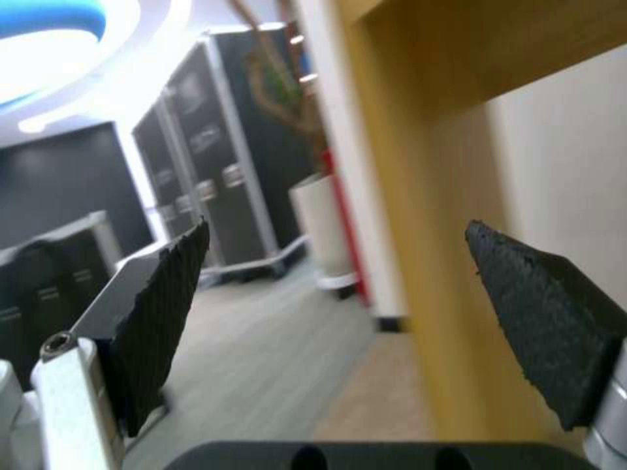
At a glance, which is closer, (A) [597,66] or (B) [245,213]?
(A) [597,66]

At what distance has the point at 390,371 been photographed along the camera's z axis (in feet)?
3.329

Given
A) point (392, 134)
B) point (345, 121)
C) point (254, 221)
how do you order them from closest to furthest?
point (392, 134)
point (345, 121)
point (254, 221)

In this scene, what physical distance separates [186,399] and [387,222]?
1401 millimetres

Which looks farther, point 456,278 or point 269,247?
point 269,247

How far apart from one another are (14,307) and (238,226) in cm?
135.0

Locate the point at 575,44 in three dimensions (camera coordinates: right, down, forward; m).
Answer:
(0.380, -0.207, 0.453)

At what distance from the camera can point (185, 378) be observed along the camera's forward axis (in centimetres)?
160.3

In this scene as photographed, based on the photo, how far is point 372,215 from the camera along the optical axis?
3.520ft

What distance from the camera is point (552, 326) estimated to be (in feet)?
0.271

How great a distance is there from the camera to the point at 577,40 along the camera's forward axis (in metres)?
0.447

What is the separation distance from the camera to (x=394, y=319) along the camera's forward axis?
115.3 centimetres

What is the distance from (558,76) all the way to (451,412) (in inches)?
25.57

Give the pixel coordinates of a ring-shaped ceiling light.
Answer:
[72,32]

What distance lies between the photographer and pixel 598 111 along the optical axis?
2.177 feet

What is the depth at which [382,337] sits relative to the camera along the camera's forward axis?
3.871 ft

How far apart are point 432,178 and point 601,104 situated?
57.2 cm

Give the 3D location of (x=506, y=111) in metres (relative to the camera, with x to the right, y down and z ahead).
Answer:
(0.471, -0.226, 0.767)
